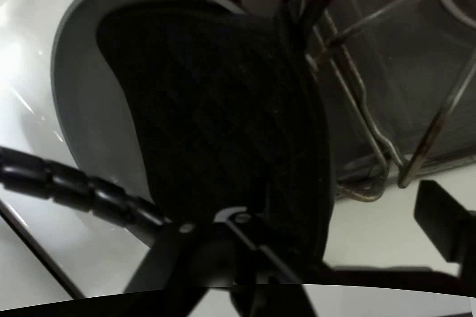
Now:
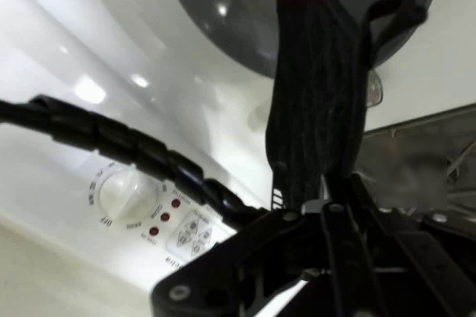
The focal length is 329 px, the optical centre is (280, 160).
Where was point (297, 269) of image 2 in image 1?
on the gripper
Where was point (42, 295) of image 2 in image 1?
out of view
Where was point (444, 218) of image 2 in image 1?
on the gripper
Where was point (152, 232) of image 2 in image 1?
out of view
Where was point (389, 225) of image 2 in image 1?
on the gripper
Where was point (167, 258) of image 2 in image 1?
out of view
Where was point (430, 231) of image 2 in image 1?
on the gripper
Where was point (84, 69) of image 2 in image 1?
out of view
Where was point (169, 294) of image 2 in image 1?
on the gripper
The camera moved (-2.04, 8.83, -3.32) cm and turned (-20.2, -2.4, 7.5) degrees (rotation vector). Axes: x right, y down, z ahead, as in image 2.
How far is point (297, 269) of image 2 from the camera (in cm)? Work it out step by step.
Match in image 1: it moves with the camera, so can't triangulate
Depth ≈ 12.3 cm
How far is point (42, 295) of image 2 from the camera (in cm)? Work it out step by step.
Match in image 1: out of view, so can't triangulate
Depth ≈ 31.6 cm
